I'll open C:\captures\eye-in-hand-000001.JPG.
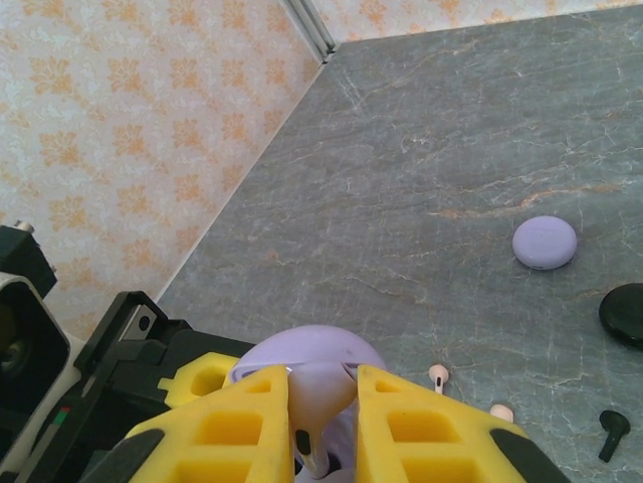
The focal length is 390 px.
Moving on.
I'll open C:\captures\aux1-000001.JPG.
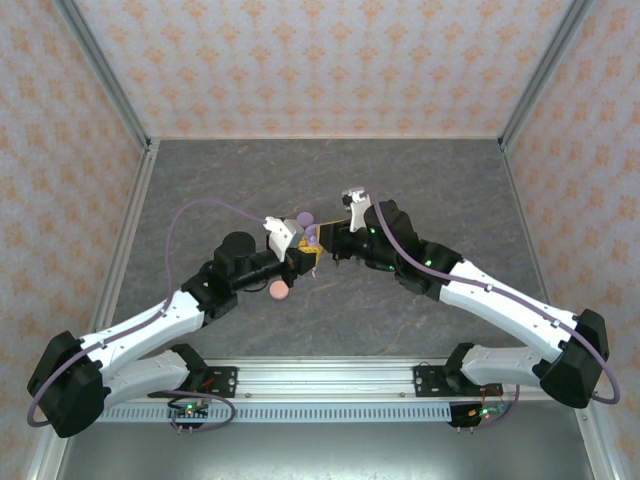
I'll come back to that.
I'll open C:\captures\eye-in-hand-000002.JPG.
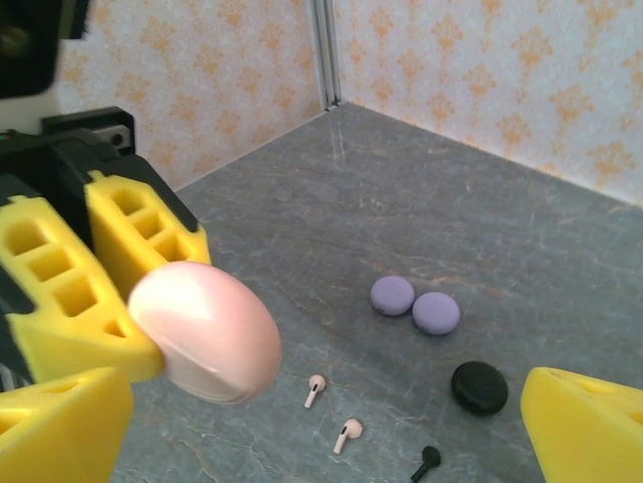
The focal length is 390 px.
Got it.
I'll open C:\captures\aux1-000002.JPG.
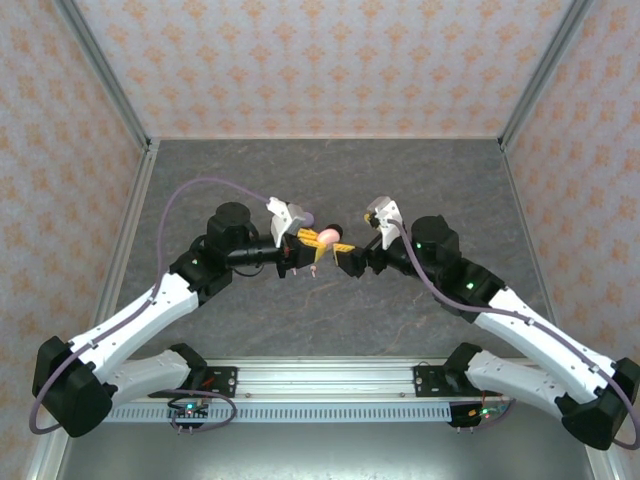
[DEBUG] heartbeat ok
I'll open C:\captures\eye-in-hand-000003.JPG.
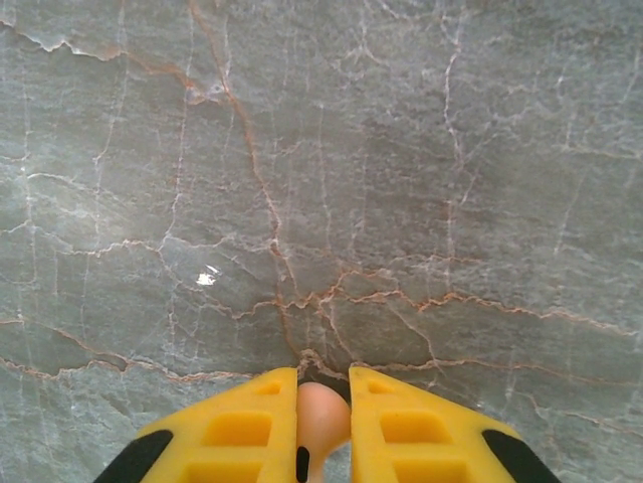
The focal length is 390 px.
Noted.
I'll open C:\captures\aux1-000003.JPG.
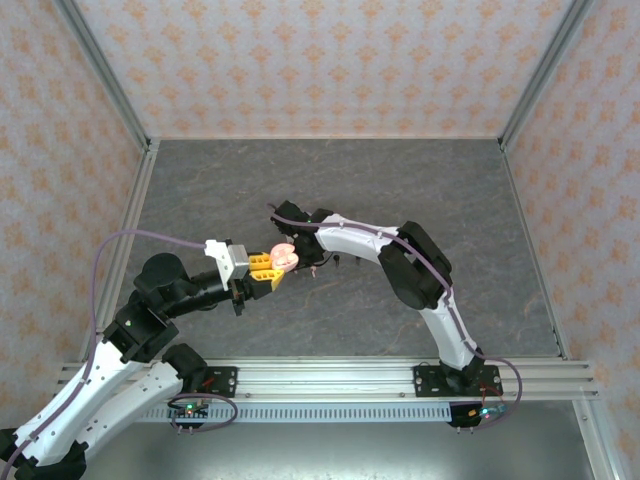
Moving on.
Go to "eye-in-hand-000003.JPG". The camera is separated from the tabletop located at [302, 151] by 8.5 centimeters.
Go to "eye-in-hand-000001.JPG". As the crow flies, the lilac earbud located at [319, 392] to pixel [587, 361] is 28.4 centimeters.
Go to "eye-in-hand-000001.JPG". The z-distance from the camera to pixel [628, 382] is 27.0 centimeters.
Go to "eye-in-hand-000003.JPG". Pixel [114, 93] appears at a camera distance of 9.2 centimeters.
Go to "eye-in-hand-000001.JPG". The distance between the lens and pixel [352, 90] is 64.7 centimeters.
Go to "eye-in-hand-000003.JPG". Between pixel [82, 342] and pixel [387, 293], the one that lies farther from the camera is pixel [82, 342].
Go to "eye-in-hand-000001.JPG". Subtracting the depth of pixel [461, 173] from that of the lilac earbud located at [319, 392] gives -34.9 centimeters.
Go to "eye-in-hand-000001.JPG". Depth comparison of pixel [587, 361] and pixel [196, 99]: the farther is pixel [196, 99].
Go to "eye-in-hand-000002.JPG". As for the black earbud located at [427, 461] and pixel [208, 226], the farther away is pixel [208, 226].
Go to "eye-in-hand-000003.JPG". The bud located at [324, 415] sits 8.8 centimeters from the camera.
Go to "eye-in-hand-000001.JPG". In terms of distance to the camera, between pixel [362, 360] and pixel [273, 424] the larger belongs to pixel [362, 360].
